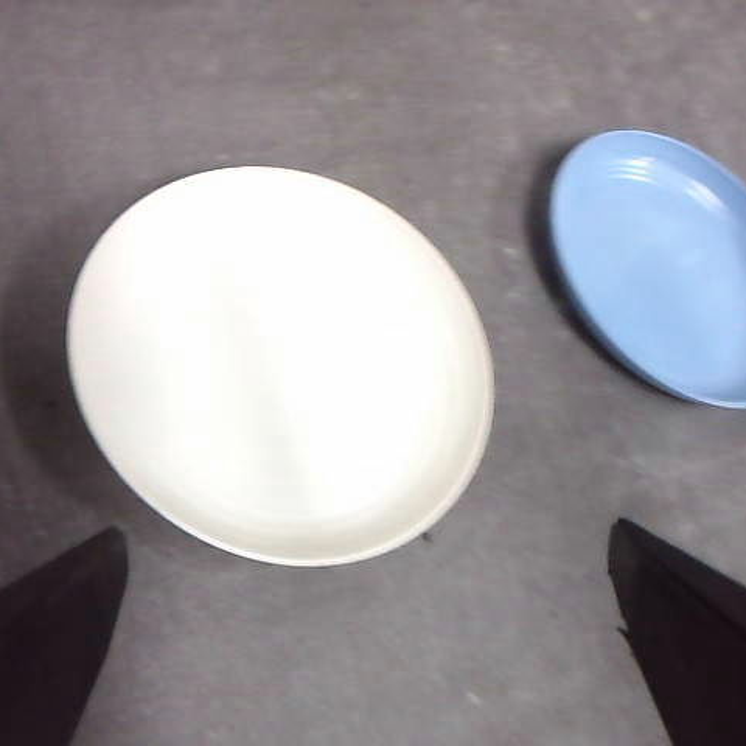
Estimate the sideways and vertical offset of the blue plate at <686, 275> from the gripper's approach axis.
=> 21.3 cm right, then 3.5 cm down
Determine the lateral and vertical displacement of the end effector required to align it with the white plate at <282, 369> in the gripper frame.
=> 4.6 cm left, then 5.1 cm down
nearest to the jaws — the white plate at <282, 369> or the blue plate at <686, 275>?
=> the white plate
